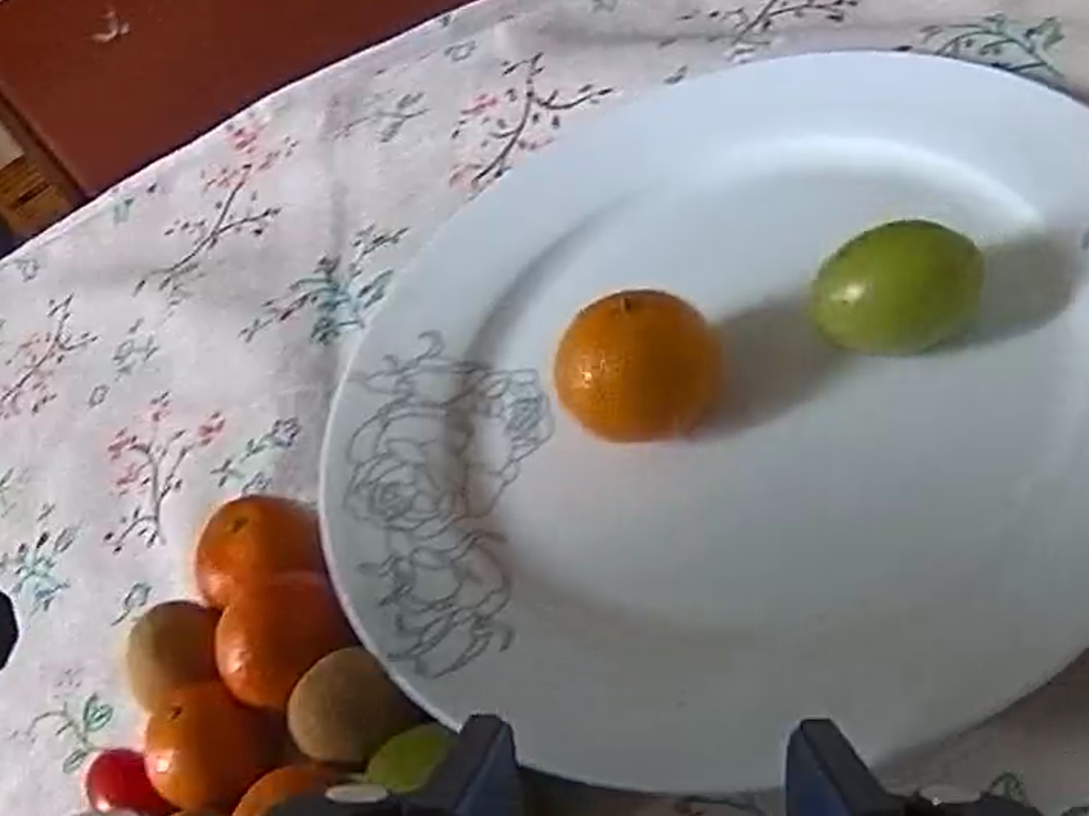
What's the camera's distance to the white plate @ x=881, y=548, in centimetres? ~21.6 cm
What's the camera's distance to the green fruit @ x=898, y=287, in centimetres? ~22.9 cm
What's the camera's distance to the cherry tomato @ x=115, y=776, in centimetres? ~24.0 cm
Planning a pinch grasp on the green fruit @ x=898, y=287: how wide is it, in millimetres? ~36 mm
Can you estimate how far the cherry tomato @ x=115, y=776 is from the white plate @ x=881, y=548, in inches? ~7.0 in
